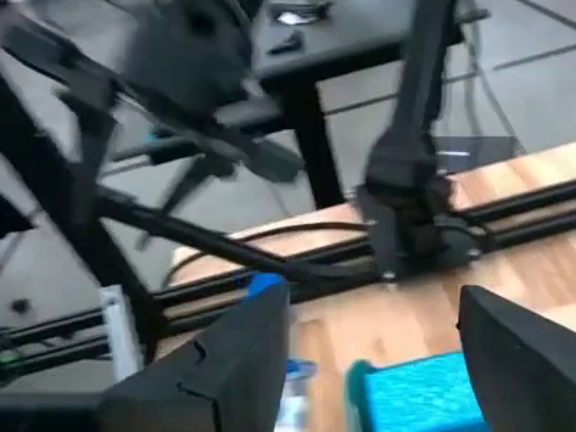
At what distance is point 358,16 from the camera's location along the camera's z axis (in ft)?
3.371

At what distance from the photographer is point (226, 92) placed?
0.251m

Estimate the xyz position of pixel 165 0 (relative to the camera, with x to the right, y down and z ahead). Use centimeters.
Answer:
(-5.9, -10.6, 23.7)

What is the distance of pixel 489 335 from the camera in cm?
8.4

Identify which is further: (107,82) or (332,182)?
(332,182)

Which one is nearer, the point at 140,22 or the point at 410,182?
the point at 140,22

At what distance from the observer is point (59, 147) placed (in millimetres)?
473

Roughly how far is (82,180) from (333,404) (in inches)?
13.10

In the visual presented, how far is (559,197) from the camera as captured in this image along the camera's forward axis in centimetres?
59.4

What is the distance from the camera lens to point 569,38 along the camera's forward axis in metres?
2.977

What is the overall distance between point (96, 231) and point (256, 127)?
1.656 ft

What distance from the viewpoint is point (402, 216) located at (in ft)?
1.822

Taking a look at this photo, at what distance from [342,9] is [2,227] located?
60.01 inches

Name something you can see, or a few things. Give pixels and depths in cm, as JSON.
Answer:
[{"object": "sponge", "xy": [425, 401], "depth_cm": 37.7}]

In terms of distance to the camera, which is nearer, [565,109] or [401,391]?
[401,391]

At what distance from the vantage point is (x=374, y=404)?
389 mm

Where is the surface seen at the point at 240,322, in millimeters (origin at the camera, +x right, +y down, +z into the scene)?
(-8, 19, 83)
